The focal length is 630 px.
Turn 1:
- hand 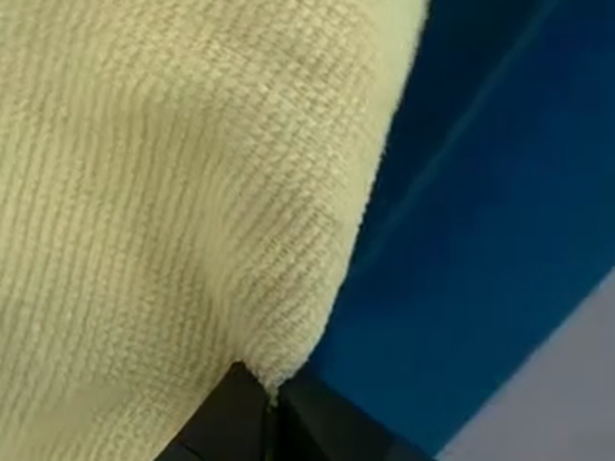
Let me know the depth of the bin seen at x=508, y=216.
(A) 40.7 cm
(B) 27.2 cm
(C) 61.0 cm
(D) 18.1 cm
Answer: D
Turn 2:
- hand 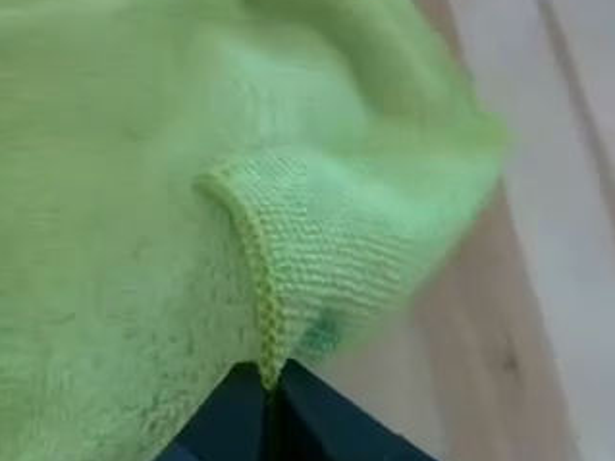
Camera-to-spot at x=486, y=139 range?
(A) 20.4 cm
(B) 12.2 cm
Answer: A
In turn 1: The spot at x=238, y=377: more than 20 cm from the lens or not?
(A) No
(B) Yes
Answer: A
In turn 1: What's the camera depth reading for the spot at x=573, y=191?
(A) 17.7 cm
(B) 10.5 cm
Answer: A
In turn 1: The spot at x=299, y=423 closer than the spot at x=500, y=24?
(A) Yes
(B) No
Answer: A
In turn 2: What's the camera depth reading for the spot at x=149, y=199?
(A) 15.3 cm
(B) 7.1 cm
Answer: A
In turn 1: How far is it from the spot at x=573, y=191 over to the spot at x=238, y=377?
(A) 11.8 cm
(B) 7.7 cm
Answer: A
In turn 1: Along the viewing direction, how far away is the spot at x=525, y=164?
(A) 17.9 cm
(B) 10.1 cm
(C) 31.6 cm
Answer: A
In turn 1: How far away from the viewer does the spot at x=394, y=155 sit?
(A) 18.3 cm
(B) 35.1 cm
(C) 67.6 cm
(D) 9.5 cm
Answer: A
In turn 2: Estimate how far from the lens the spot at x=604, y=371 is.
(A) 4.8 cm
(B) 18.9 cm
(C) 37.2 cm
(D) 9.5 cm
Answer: B
